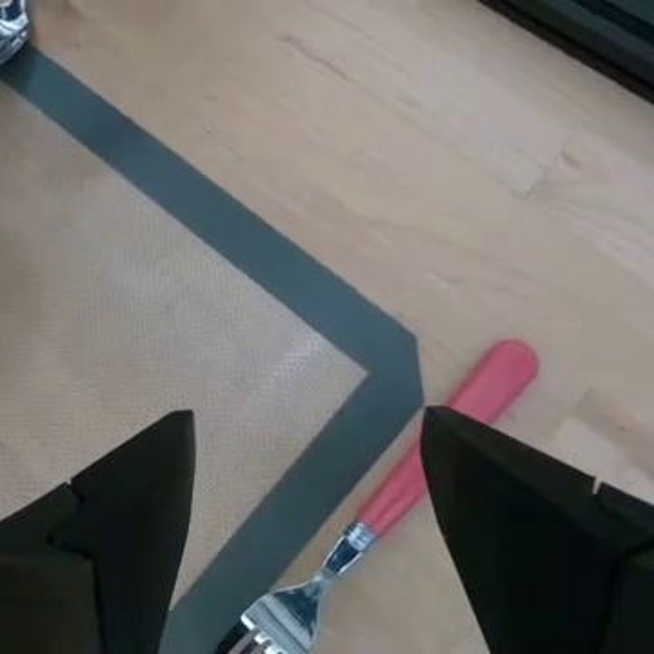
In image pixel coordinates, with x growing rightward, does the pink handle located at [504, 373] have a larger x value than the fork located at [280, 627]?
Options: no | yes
yes
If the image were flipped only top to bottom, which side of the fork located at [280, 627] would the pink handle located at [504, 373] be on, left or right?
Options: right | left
right
